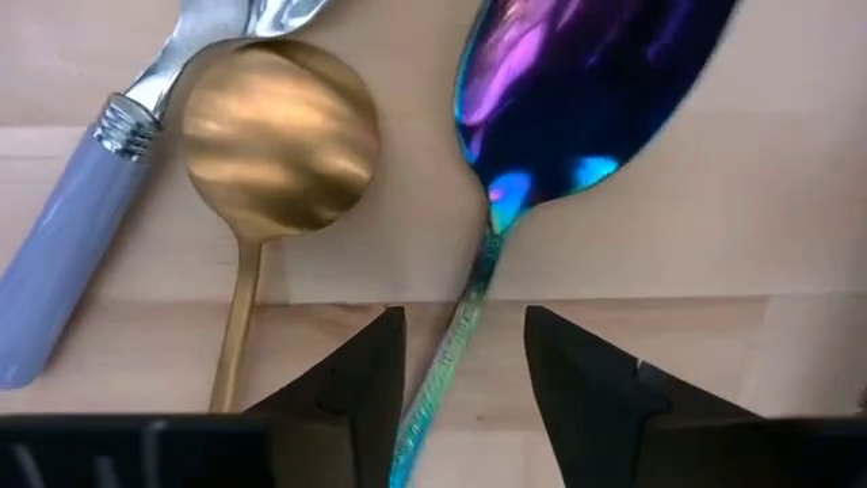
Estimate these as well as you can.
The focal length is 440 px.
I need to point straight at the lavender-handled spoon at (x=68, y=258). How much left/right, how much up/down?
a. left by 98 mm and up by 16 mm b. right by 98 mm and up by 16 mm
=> a. left by 98 mm and up by 16 mm
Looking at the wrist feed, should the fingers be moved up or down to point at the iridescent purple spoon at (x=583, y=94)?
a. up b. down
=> a. up
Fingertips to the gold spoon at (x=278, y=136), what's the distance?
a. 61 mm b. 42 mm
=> a. 61 mm
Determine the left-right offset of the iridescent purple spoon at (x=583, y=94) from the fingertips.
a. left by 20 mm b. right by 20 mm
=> b. right by 20 mm
